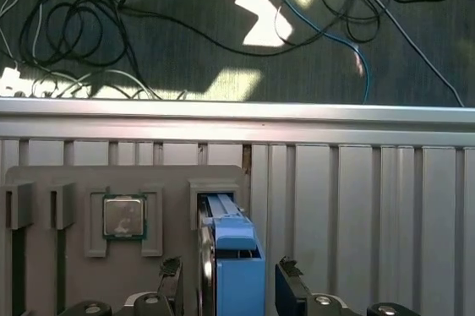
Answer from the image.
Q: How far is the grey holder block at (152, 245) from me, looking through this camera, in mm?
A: 279 mm.
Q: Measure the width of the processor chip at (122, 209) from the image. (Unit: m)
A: 0.034 m.
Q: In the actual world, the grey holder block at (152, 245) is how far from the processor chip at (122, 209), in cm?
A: 3.9 cm.
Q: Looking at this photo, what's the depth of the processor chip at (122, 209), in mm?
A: 275 mm.
